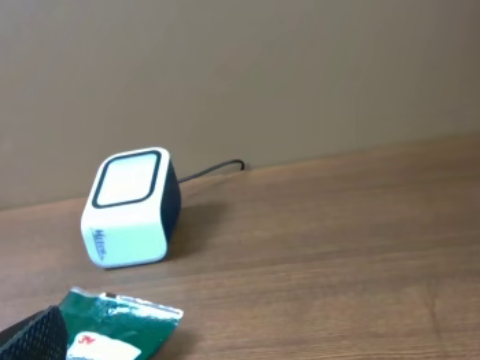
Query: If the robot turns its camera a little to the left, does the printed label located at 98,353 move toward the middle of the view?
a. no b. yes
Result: b
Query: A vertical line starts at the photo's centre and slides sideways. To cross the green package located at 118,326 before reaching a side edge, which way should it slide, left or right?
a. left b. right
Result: a
